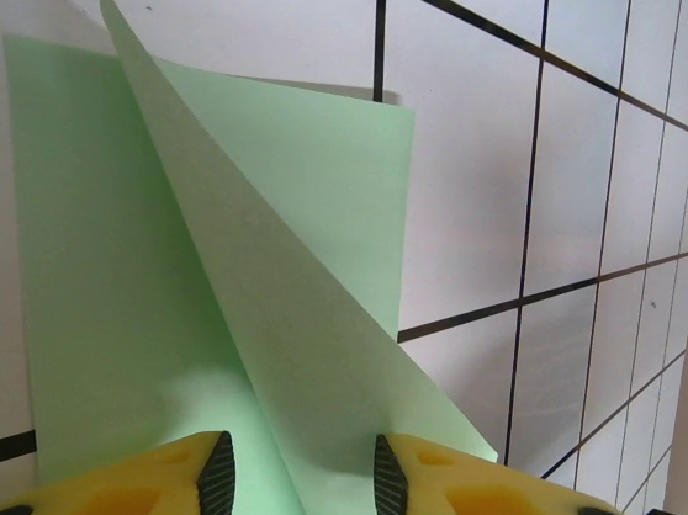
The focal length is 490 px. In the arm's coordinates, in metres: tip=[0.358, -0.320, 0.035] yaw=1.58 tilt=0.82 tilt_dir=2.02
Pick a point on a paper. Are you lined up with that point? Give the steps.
Paper: pixel (287, 176)
Where the gripper would land if lowered straight down: (275, 440)
Error right in the picture ≈ 0.016 m
Error up in the picture ≈ 0.054 m
Picture right, in the arm's axes = (cos(yaw), sin(yaw)) = (cos(1.58), sin(1.58)) = (-0.009, 1.000)
Picture up, in the arm's axes = (-sin(yaw), cos(yaw)) = (-1.000, -0.009)
Move = error right × picture right + error up × picture up = 0.016 × (-0.009, 1.000) + 0.054 × (-1.000, -0.009) = (-0.054, 0.016) m
Target = tip + move = (0.358, -0.320) + (-0.054, 0.016) = (0.304, -0.304) m
Length of the move = √((-0.054)² + 0.016²) = 0.056 m
Lined up (within 0.02 m)? 0.056 ≥ 0.02, so no
